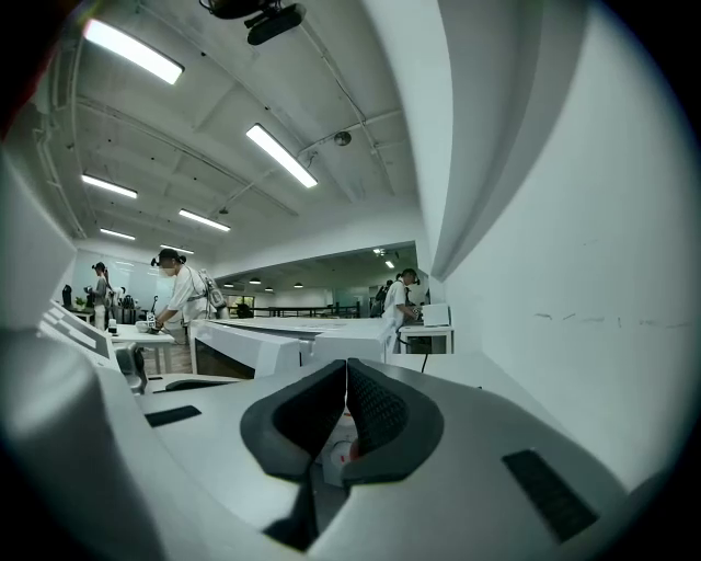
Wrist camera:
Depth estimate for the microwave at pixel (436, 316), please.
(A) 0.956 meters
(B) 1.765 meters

B

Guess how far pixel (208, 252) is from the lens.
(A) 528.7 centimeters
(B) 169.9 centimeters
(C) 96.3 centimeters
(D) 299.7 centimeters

A

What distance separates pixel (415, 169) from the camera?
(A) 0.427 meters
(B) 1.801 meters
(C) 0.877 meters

B

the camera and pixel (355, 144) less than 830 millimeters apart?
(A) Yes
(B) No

B

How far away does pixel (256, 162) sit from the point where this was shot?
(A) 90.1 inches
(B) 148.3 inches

A

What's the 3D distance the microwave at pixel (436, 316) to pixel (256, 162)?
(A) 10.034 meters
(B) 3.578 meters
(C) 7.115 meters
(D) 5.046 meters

B

